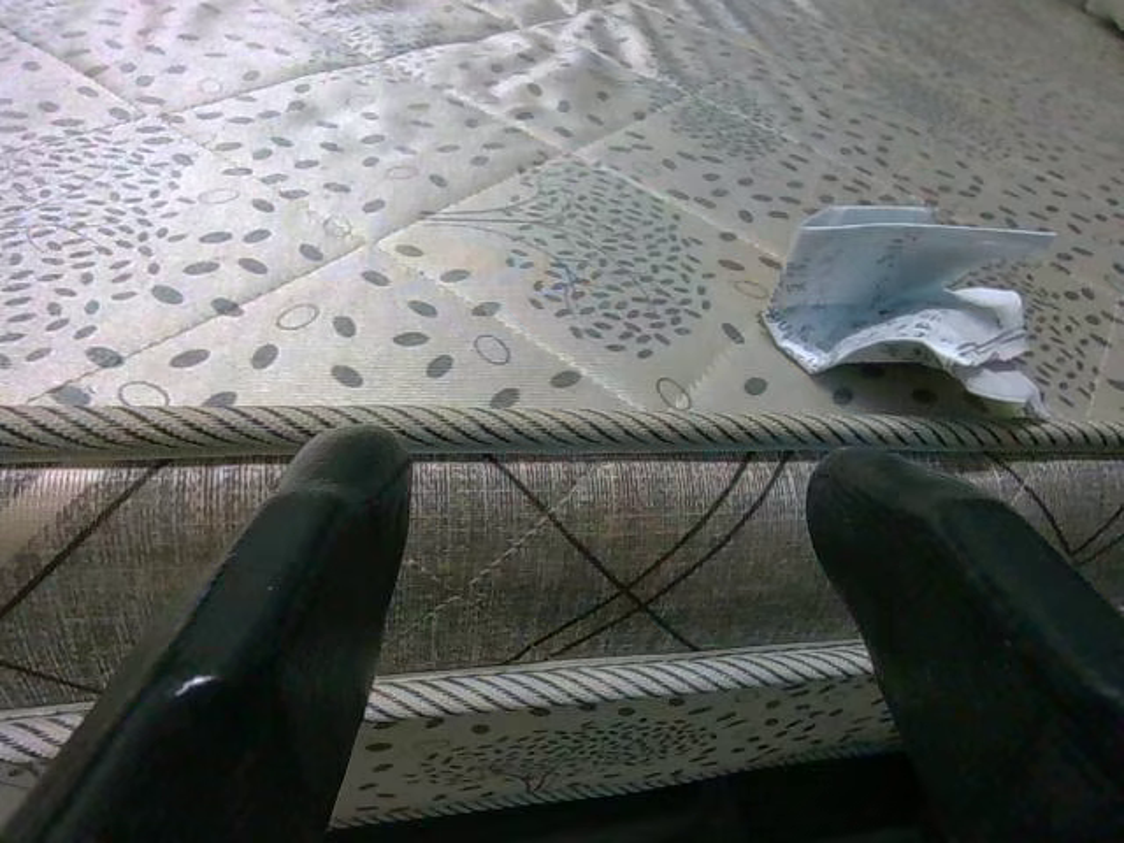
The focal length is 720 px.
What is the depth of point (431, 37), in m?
0.334
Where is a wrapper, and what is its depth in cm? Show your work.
Pixel: (907, 299)
Edges: (783, 275), (1024, 321)
Size in the image = √((1024 - 783)² + (321 - 275)²) = 245 px
Real size ≈ 7.5 cm
Distance from the camera = focal length × real size / size in the image = 720 × 7.5 / 245 = 22.0 cm
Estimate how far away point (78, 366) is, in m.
0.162
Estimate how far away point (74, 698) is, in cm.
16.4
